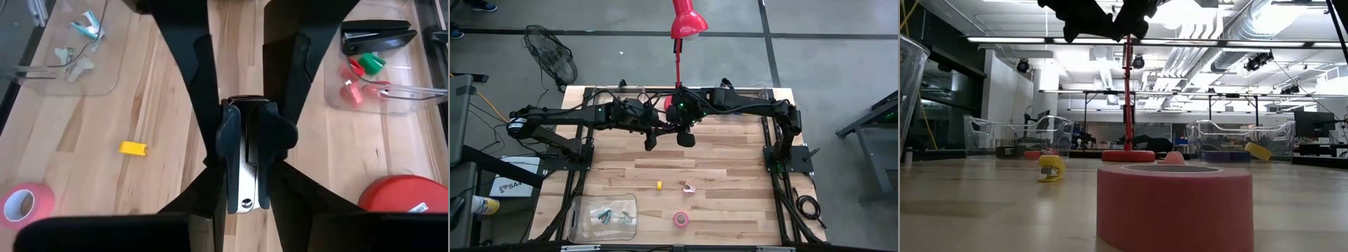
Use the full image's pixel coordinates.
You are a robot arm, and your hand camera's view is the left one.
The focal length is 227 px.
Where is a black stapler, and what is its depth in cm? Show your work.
Pixel: (374, 35)
Edges: (377, 20), (379, 51)
Size in pixels = √((379 - 377)² + (51 - 20)²) = 31 px
Physical size ≈ 5.3 cm
Depth = focal length × physical size / size in pixels = 227 × 5.3 / 31 = 38.8 cm
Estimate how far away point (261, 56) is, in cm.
41.3
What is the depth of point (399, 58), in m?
0.402
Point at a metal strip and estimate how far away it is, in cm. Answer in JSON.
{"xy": [244, 164], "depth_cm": 9.8}
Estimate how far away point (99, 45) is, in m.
0.430
